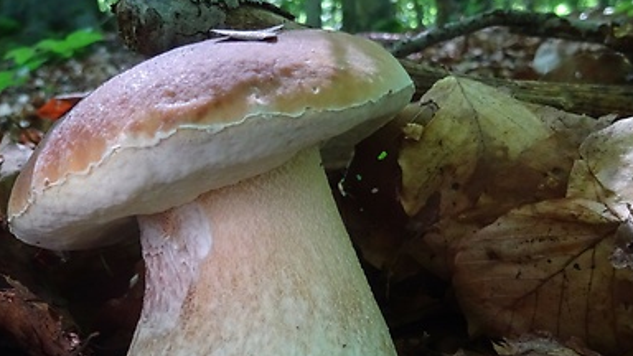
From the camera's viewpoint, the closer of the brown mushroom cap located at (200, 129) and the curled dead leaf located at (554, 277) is the brown mushroom cap.
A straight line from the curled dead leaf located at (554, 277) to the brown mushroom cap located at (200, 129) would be 10.2 centimeters long.
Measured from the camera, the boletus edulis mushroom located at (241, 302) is 27.1 centimeters away.
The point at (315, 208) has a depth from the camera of 28.2 centimeters.
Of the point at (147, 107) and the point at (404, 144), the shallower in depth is the point at (147, 107).
